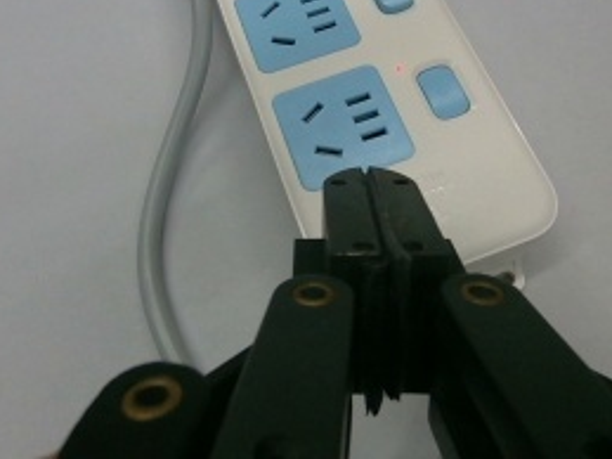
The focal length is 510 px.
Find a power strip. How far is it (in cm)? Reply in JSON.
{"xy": [374, 91], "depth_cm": 15.7}
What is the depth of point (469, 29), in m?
0.20
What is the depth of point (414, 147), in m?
0.15
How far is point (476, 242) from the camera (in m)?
0.14
